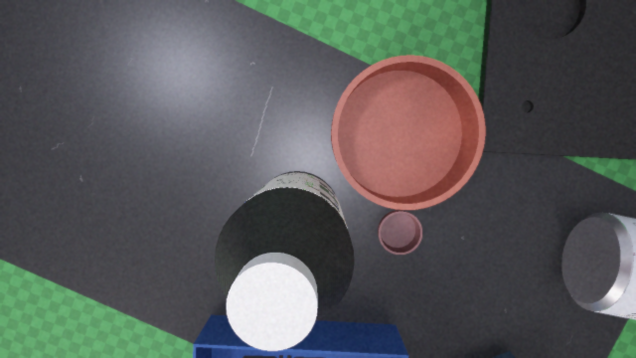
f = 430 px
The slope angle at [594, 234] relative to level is 90°.
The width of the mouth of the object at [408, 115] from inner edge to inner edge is 92mm.
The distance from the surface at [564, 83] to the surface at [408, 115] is 110mm.
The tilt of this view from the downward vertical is 5°.
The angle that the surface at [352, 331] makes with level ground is 90°.
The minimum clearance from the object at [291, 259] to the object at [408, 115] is 13mm.
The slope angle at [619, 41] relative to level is 0°.
